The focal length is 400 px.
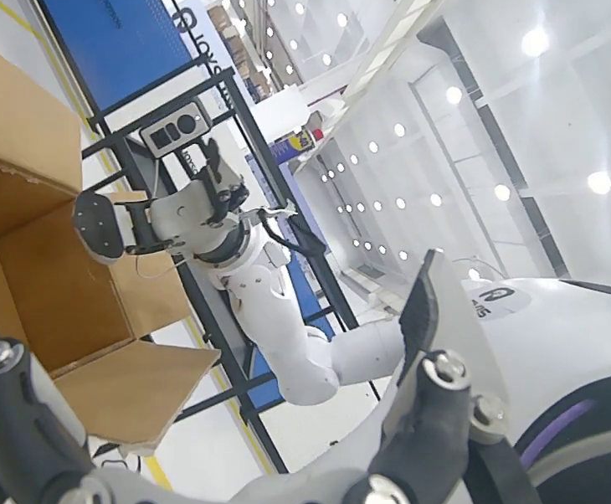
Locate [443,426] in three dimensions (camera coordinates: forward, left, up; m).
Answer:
(0.071, -0.023, -0.029)

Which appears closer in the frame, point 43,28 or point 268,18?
point 43,28

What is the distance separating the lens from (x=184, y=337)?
117.38 inches

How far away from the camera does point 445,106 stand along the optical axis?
18.060 ft

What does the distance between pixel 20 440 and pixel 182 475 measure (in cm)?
233.6

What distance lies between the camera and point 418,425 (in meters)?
0.071

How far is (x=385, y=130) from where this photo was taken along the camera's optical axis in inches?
253.70

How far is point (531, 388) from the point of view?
0.361 m

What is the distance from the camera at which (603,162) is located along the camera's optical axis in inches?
177.07

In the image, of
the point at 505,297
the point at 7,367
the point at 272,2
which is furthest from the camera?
the point at 272,2

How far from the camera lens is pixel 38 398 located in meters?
0.064

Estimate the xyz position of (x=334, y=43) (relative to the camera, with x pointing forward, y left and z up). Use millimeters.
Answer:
(5773, -425, 3004)

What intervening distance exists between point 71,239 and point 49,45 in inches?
132.18

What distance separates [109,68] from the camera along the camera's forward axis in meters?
3.030

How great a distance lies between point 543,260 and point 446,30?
3088 mm

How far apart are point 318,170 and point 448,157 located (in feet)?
6.135

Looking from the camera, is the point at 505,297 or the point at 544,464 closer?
the point at 544,464

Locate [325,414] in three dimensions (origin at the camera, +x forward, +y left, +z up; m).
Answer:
(3.544, -0.165, -1.398)

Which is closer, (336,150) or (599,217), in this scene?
(599,217)

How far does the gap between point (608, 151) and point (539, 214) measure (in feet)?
3.601

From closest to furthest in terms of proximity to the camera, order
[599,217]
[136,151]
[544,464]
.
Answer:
[544,464] → [136,151] → [599,217]

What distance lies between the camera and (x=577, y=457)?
0.332 metres

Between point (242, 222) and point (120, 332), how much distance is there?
0.284 metres
